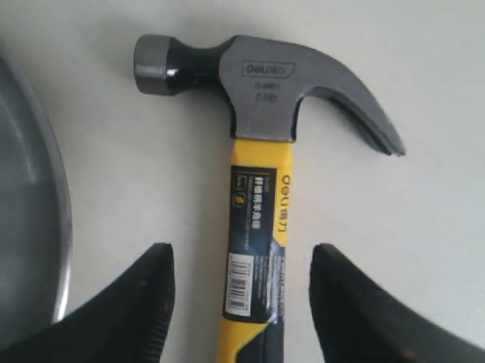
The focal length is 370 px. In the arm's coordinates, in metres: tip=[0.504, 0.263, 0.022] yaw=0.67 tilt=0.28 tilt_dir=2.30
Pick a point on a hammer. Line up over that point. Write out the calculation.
Hammer: at (263, 77)
Where the gripper would land: (245, 252)
Gap right in the picture ≈ 0.005 m
Gap up in the picture ≈ 0.066 m
Picture right, in the arm's axes = (cos(yaw), sin(yaw)) = (cos(0.67), sin(0.67)) = (0.784, 0.621)
Picture up, in the arm's axes = (-sin(yaw), cos(yaw)) = (-0.621, 0.784)
Move = gap right * picture right + gap up * picture up = 0.005 * (0.784, 0.621) + 0.066 * (-0.621, 0.784) = (-0.037, 0.055) m
New position = tip + move = (0.504, 0.263) + (-0.037, 0.055) = (0.467, 0.318) m
Distance to move = sqrt((-0.037)^2 + 0.055^2) = 0.066 m
Lined up to begin with (within 0.02 m)? 0.066 >= 0.02, so no
